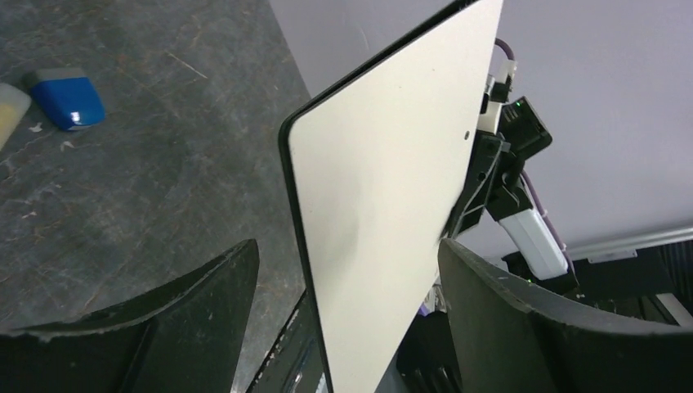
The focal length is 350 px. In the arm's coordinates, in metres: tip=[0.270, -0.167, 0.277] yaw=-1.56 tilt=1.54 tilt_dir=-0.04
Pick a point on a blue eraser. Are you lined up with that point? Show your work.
Blue eraser: pixel (70, 98)
Where the gripper would land if it went straight down: (328, 247)
Gap right in the picture: about -0.063 m
Gap up in the picture: about 0.183 m
Picture right, in the arm's axes = (cos(yaw), sin(yaw)) = (cos(-1.56), sin(-1.56)) = (0.011, -1.000)
Picture up, in the arm's axes = (-sin(yaw), cos(yaw)) = (1.000, 0.011)
Move = gap right * picture right + gap up * picture up = -0.063 * (0.011, -1.000) + 0.183 * (1.000, 0.011) = (0.182, 0.065) m
New position = tip + move = (0.270, -0.167) + (0.182, 0.065) = (0.452, -0.102) m
Length of the move = sqrt(0.182^2 + 0.065^2) = 0.193 m
Lined up (within 0.02 m)? 0.193 >= 0.02, so no
